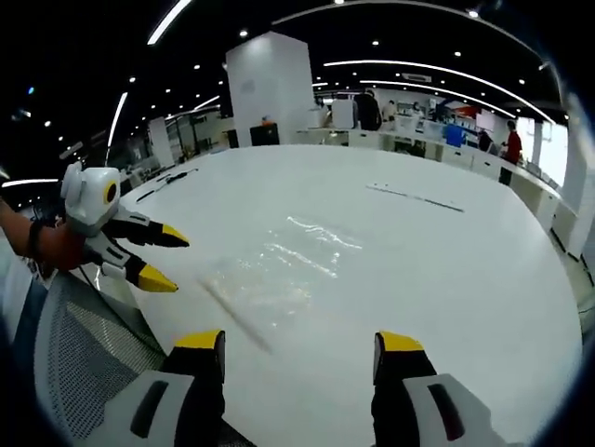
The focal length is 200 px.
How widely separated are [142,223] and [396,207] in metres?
0.501

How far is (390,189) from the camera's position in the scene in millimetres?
512

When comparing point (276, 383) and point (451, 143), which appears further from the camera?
point (451, 143)

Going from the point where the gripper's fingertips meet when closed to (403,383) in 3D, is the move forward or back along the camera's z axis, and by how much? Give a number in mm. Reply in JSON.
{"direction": "back", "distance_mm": 76}

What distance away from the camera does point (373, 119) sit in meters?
2.020

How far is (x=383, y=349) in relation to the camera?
0.262 feet

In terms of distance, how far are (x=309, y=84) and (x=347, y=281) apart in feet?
11.295

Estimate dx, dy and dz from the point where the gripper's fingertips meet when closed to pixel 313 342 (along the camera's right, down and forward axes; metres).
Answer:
(0.006, 0.059, 0.069)

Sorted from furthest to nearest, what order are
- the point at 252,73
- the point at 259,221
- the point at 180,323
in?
the point at 252,73 → the point at 259,221 → the point at 180,323

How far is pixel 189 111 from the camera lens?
13.865 ft

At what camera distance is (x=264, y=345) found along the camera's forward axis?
0.648 feet

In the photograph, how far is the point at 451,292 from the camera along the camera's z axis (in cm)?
21.3

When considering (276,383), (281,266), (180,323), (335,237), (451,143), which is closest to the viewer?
(276,383)

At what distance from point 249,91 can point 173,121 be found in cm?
359.8

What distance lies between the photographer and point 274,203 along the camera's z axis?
0.494 meters

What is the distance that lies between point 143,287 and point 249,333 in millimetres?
147

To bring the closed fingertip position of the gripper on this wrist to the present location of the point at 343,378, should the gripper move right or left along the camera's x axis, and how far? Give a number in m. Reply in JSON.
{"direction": "right", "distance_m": 0.034}

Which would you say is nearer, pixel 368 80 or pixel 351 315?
pixel 351 315

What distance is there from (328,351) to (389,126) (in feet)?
8.805

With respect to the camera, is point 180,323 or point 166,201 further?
point 166,201

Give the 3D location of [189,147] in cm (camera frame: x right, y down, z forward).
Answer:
(-319.0, -267.8, 469.7)

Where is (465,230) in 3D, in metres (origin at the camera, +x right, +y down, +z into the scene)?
(0.375, -0.019, 0.322)

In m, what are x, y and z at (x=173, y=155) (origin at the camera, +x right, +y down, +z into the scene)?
(-3.540, -2.356, 4.426)

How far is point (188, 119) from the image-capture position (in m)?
4.344

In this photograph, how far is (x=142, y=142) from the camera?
364.3cm

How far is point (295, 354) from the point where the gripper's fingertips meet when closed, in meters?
0.093

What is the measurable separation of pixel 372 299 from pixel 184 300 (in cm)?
27.3
